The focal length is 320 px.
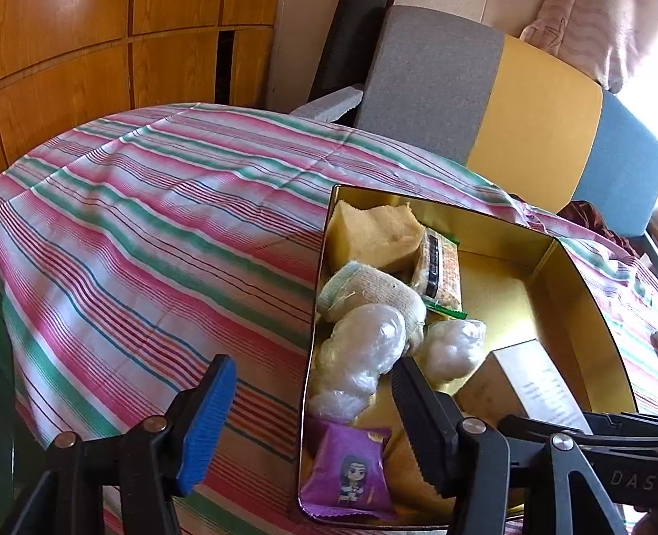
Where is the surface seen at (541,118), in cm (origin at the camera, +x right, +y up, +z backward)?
(65.4, 45.4, -75.1)

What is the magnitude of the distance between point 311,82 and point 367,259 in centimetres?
123.9

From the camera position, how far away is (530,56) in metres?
0.69

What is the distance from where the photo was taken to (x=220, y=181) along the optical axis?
0.36m

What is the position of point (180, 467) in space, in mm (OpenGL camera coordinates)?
(-34, -46, -59)

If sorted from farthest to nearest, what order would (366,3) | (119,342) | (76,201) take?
(366,3) → (76,201) → (119,342)

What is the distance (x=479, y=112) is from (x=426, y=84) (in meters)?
0.18

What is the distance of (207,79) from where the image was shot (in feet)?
2.93

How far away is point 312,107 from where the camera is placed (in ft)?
2.28

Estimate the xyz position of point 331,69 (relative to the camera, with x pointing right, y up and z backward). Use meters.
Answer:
(0.018, 0.681, -0.960)

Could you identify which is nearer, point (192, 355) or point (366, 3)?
point (192, 355)

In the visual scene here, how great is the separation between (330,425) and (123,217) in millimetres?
286

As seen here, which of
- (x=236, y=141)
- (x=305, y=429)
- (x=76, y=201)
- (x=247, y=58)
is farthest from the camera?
(x=247, y=58)

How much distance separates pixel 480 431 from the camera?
6.9 cm

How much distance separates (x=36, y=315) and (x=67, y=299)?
3.2 centimetres

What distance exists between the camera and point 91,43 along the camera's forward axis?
43.7cm

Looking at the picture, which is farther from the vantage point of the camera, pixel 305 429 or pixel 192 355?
pixel 192 355

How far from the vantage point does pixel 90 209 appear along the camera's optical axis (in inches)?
11.24

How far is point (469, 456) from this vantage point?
64mm

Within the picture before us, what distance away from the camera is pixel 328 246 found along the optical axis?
10.16 inches

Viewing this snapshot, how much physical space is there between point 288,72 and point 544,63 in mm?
1020

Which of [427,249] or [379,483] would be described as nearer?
[379,483]

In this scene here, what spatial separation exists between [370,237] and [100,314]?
22.6cm
